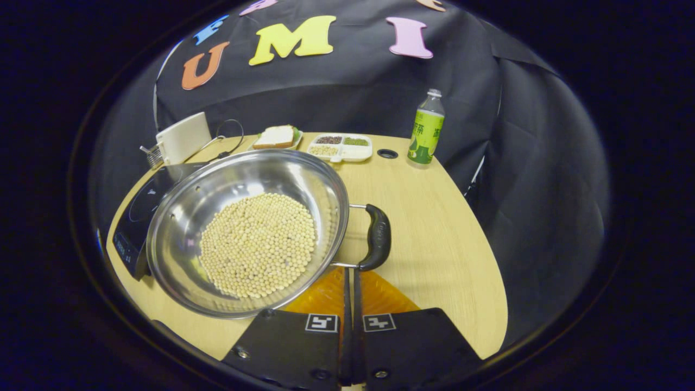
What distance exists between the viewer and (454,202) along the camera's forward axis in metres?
0.278

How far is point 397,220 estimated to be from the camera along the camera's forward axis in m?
0.251

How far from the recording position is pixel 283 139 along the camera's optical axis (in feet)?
1.370

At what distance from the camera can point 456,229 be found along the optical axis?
230 millimetres

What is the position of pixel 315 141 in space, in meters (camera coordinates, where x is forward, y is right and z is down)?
(0.456, -0.094, -0.185)

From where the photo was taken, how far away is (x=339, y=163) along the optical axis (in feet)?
1.248

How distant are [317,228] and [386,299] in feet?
0.471

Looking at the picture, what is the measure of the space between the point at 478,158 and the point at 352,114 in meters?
0.604

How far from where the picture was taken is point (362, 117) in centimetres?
61.2

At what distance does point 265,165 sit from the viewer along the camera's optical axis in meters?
0.256

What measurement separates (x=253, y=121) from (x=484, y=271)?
2.890 ft

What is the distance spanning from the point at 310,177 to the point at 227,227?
0.148 meters

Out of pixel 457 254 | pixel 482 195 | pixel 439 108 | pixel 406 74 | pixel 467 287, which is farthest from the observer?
pixel 482 195

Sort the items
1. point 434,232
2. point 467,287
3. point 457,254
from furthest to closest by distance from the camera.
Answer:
point 434,232, point 457,254, point 467,287

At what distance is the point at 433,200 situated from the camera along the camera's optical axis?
28.6cm

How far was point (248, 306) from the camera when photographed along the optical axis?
4.57 inches

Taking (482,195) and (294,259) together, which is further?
(482,195)

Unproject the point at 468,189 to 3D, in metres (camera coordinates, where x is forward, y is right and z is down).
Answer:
(0.759, 0.621, -0.060)

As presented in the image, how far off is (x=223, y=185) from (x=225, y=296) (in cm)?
19.8

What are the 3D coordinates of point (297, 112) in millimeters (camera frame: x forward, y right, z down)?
(589, -202, -393)

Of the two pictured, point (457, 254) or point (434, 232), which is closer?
point (457, 254)

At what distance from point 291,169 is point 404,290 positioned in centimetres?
24.0

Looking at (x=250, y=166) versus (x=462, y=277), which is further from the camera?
(x=250, y=166)
